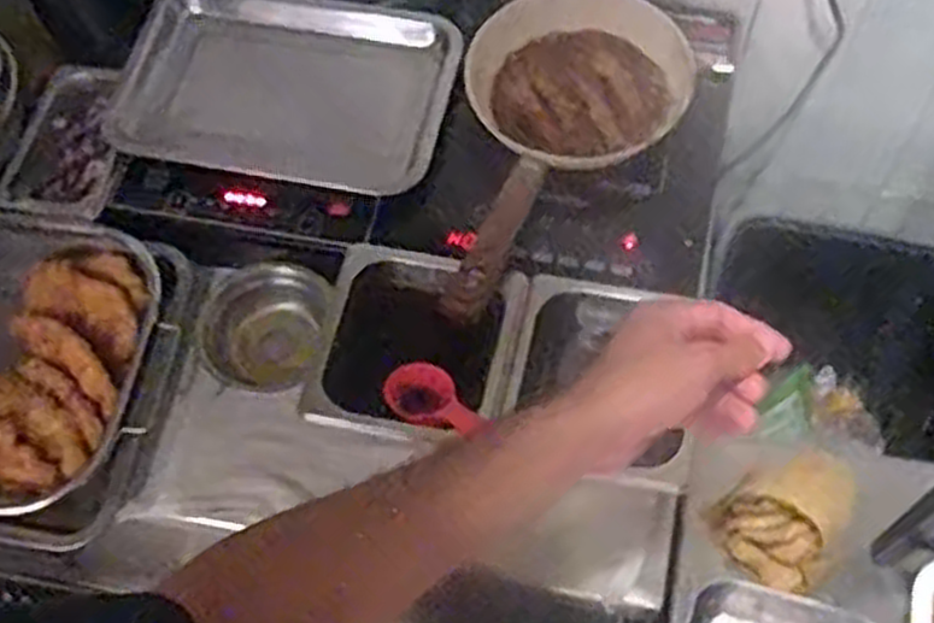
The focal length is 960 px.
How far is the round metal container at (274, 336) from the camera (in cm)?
87.5
